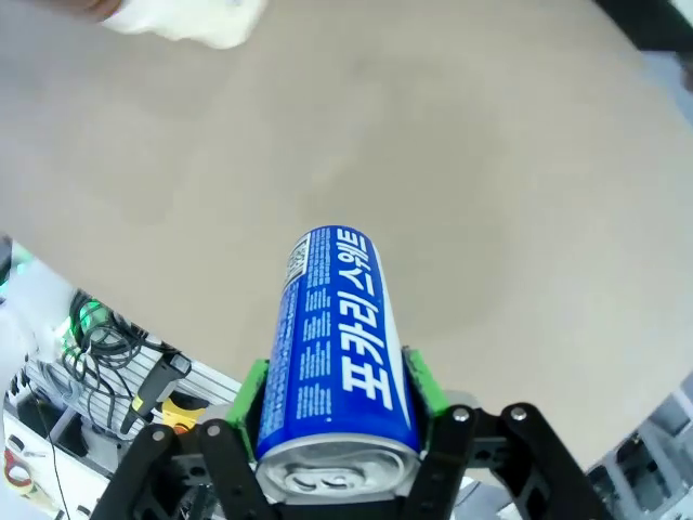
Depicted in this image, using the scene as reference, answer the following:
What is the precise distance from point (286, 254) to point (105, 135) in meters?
0.232

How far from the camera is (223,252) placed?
385 millimetres

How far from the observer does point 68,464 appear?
0.654 meters

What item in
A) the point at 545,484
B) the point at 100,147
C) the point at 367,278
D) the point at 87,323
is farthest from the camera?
the point at 87,323

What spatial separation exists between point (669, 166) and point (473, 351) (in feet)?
1.080

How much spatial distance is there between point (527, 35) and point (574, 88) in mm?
70

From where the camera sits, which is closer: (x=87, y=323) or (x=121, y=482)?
(x=121, y=482)

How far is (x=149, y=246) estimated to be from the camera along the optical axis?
0.383 m

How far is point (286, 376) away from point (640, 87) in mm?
437

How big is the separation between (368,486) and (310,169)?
296 mm

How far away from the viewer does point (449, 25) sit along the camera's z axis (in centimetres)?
28.9

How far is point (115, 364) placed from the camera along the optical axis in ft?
1.927

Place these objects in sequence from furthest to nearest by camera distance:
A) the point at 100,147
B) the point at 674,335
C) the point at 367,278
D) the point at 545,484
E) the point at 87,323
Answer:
1. the point at 87,323
2. the point at 674,335
3. the point at 100,147
4. the point at 367,278
5. the point at 545,484

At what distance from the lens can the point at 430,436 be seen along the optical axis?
10.2 centimetres

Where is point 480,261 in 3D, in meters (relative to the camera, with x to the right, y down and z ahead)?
(0.137, -0.005, 0.383)

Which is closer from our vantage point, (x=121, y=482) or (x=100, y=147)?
(x=121, y=482)

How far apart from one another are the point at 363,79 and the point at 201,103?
0.150 metres

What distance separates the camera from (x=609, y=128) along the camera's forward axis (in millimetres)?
316

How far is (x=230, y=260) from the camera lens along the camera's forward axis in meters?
0.389

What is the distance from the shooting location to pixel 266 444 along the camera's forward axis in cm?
9.6

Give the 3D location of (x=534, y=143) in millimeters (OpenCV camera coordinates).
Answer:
(180, -118, 330)

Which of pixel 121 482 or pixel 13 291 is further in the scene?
pixel 13 291

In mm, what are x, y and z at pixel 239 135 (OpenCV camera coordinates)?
(-99, -120, 336)
